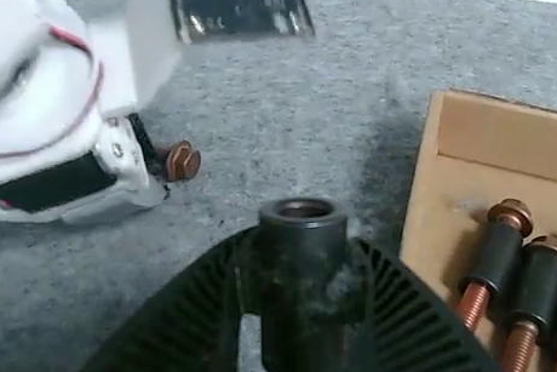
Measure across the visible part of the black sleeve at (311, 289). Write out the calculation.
Physical size ~ 2.1 cm
Endpoints: (260, 293), (366, 285)
Size in pixels = sqrt((366 - 260)**2 + (293 - 285)**2) = 106 px
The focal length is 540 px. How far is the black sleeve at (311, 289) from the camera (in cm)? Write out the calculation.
Depth = focal length * physical size / size in pixels = 540 * 2.1 / 106 = 10.7 cm
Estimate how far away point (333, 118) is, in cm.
30.8
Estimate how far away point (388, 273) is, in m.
0.111
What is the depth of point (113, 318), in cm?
20.3
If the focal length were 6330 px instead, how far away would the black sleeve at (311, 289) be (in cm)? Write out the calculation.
Depth = focal length * physical size / size in pixels = 6330 * 2.1 / 106 = 125.4 cm
